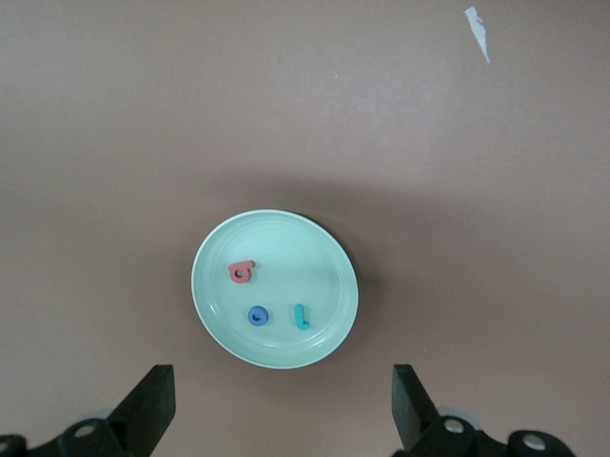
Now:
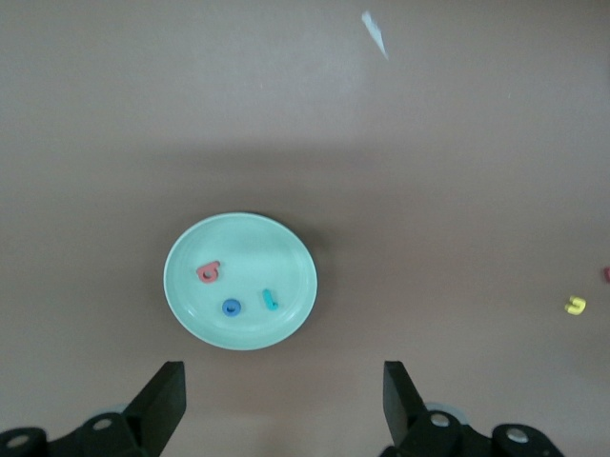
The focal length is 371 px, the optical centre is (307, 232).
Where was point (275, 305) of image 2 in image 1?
[306, 324]
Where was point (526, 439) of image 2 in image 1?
on the gripper
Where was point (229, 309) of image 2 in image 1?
[255, 317]
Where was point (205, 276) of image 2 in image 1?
[237, 275]
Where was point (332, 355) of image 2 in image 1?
[359, 398]
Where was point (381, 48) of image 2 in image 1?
[483, 48]
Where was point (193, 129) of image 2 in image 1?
[254, 113]
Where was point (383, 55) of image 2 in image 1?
[485, 58]
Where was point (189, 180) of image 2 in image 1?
[240, 167]
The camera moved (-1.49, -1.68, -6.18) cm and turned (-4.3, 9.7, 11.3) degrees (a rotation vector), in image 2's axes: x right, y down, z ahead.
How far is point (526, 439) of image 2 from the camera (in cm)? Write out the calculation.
Same point in image 1: it moves with the camera, so can't triangulate
Depth: about 9.4 cm
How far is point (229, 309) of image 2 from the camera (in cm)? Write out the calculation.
Same point in image 1: (255, 317)
Lens distortion: small
Without the rotation = (255, 317) rotated by (4.3, -9.7, -11.3) degrees = (206, 306)
Parallax in x = 206 - 229 = -23 px
Pixels from centre = 206 - 307 = -101 px
Depth = (focal length * move right - pixels from centre * move ahead) / parallax = (371 * (-1.49) - (-101) * (-6.18)) / (-23) = (-552.79 - 624.18) / (-23) = -1176.97 / (-23) = 51.2 cm
